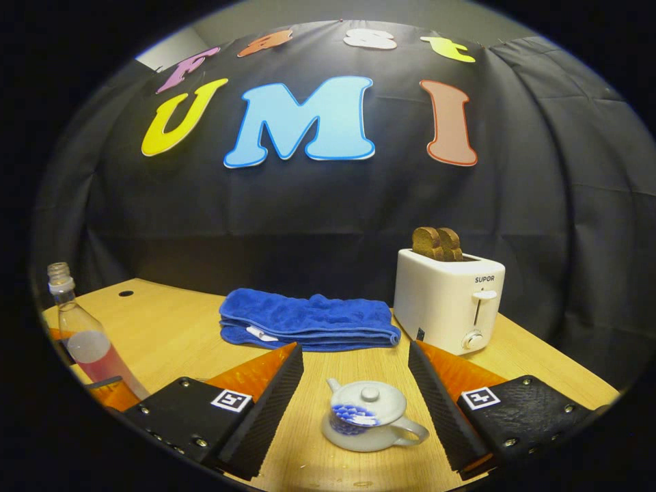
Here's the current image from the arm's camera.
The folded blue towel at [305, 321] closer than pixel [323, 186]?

Yes

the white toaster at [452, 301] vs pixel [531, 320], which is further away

Pixel [531, 320]

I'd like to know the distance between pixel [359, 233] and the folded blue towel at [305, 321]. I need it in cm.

23.6 centimetres

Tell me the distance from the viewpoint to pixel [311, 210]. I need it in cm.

45.8 centimetres

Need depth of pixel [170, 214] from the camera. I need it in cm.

47.9 centimetres

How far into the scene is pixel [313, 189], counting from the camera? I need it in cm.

45.1 centimetres

